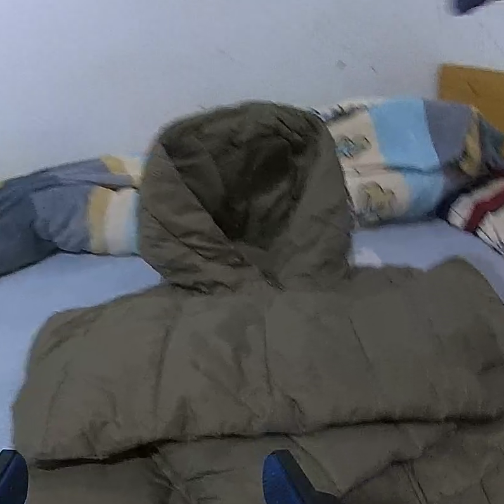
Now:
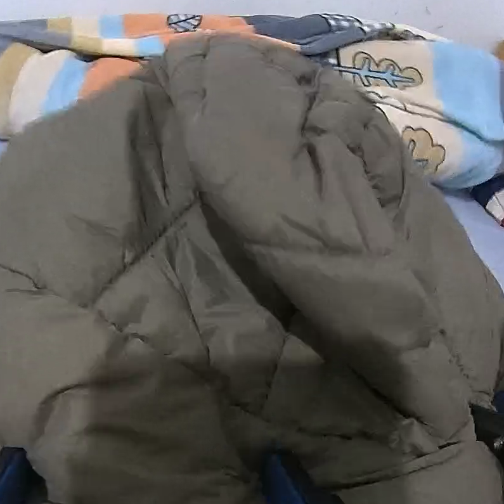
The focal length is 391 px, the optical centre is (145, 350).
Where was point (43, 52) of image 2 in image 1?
[115, 190]
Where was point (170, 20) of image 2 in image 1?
hidden
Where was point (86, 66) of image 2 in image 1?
hidden
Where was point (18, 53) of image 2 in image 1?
[102, 194]
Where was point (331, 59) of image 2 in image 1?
hidden
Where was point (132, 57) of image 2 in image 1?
hidden
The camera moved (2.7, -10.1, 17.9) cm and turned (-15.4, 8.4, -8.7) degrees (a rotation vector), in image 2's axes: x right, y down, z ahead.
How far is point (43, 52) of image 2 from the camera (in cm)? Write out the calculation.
Same point in image 1: (115, 190)
Lens distortion: too large to triangulate
Depth by eye ≈ 29.3 cm
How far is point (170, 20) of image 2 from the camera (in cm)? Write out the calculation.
Same point in image 1: hidden, so can't triangulate
Depth by eye ≈ 35.2 cm
